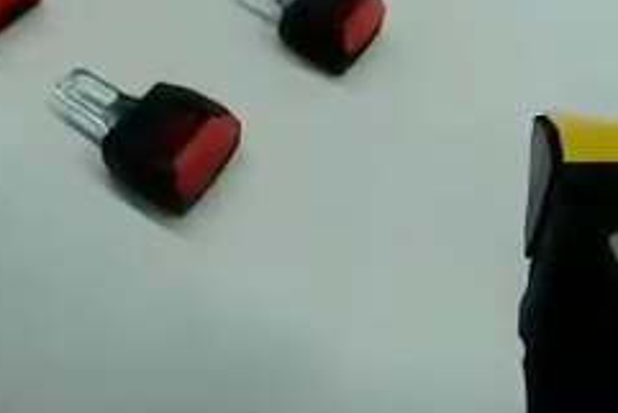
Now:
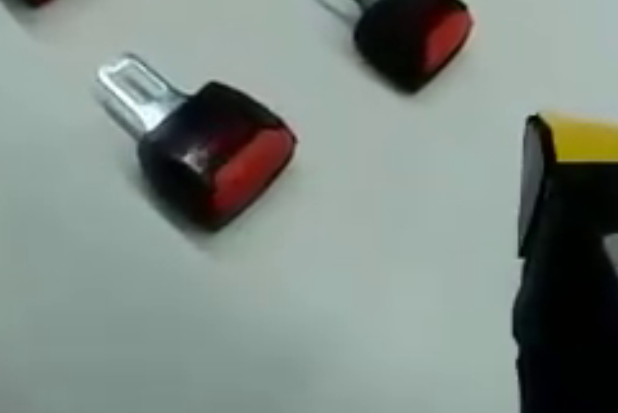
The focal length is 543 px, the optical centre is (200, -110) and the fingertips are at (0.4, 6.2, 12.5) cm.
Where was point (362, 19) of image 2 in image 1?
[284, 17]
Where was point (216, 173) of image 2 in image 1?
[175, 159]
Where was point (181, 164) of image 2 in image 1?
[142, 157]
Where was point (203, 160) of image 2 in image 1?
[162, 150]
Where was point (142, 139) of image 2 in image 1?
[102, 142]
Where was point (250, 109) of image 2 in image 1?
[196, 102]
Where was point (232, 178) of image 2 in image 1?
[189, 162]
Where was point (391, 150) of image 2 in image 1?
[326, 129]
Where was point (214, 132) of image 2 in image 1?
[168, 125]
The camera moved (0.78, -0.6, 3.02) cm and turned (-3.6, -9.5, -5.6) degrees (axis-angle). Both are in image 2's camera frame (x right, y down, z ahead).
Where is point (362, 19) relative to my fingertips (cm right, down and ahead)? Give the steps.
In image 1: (284, 17)
Lens distortion: too large to triangulate
Estimated depth ≈ 25.7 cm
Right of the camera ≈ 8.1 cm
Down from the camera ≈ 6.4 cm
Offset = (right, down, depth) - fingertips = (8.1, 6.4, 25.7) - (0.4, 6.2, 12.5) = (7.7, 0.2, 13.2) cm
Would closing now pinch that exact spot? no
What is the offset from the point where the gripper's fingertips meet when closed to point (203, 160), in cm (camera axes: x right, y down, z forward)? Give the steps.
In image 1: (162, 150)
Lens distortion: significant, but it mostly cancels in the depth
Corrected for the turn = (162, 150) rotated by (3.6, 9.5, 5.6) degrees = (229, 108)
Parallax in y = 108 - 160 = -52 px
Pixels from centre = 108 - (-110) = 218 px
Depth = (focal length · move down - pixels from centre · move ahead) / parallax = (543 · (-0.6) - 218 · 3.02) / (-52) = (-325.8 - 658.36) / (-52) = -984.16 / (-52) = 18.9 cm
Right of the camera ≈ 0.1 cm
Down from the camera ≈ 10.3 cm
Offset = (right, down, depth) - fingertips = (0.1, 10.3, 18.9) - (0.4, 6.2, 12.5) = (-0.3, 4.1, 6.4) cm
Would closing now pinch that exact spot? no
